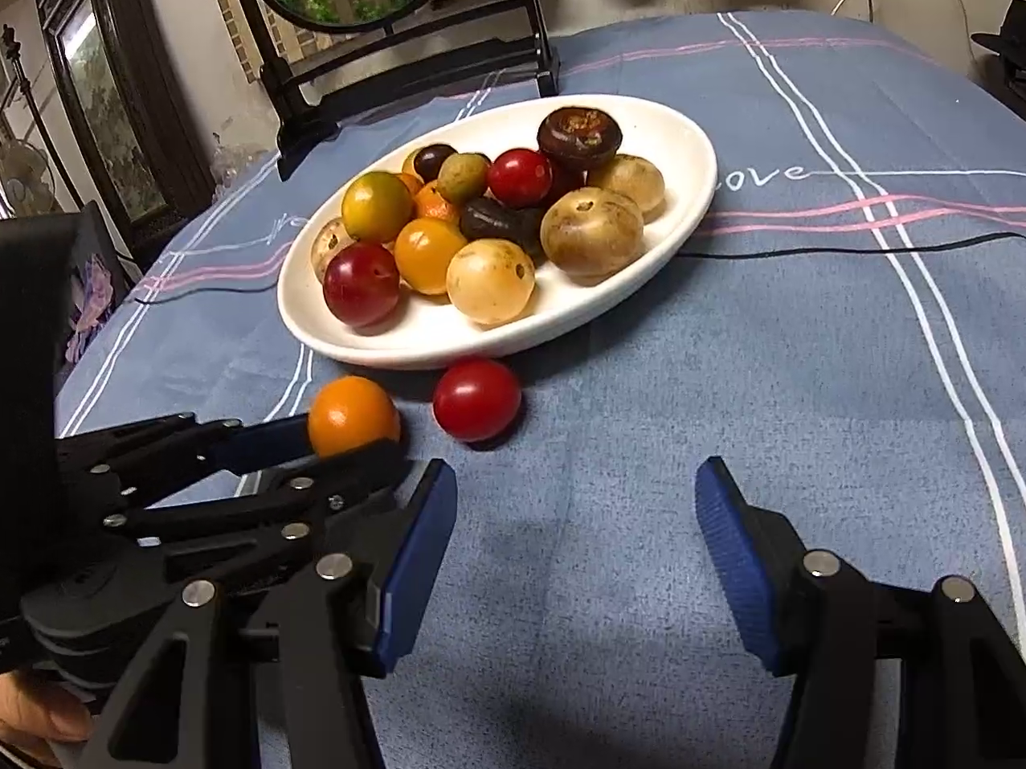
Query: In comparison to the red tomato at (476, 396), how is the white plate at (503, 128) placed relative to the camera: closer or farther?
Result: farther
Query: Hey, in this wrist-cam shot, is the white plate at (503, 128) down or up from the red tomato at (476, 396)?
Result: up
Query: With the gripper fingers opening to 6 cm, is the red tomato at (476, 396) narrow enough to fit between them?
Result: yes
